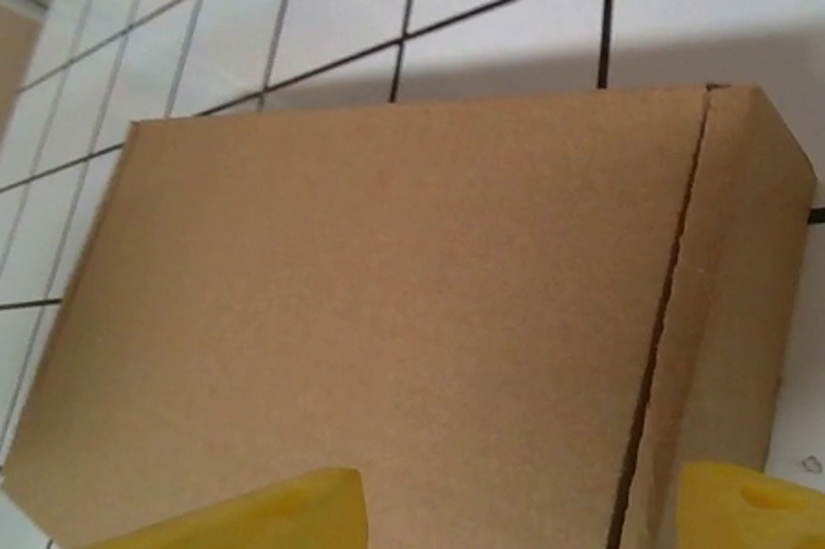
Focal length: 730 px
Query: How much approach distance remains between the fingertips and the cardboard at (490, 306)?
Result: Roughly 7.1 centimeters ahead of the tips.
